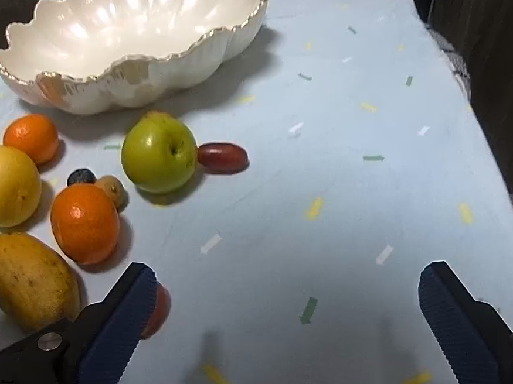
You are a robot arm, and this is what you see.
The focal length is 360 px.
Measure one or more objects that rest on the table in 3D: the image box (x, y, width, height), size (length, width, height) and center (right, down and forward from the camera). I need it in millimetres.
- orange fruit: [50, 183, 70, 82]; [36, 36, 39]; [-92, 25, 186] mm
- green apple: [121, 111, 76, 83]; [40, 36, 43]; [-58, -16, 214] mm

